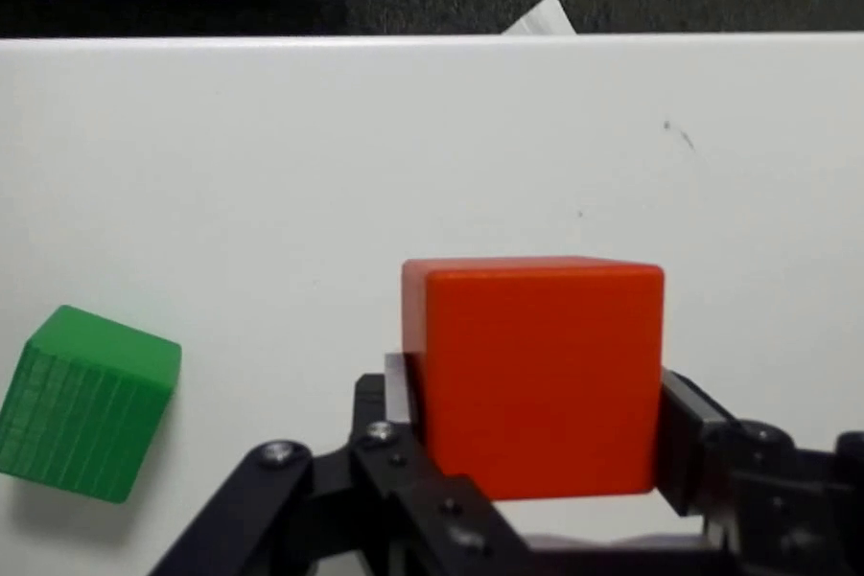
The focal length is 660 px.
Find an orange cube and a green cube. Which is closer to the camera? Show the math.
Orange cube: at (545, 380), depth: about 14.1 cm
Green cube: at (80, 408), depth: about 22.2 cm
Comparison: 14.1 < 22.2
Answer: orange cube
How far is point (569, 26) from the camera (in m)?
1.141
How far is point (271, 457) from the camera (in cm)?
11.8
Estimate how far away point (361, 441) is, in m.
0.125
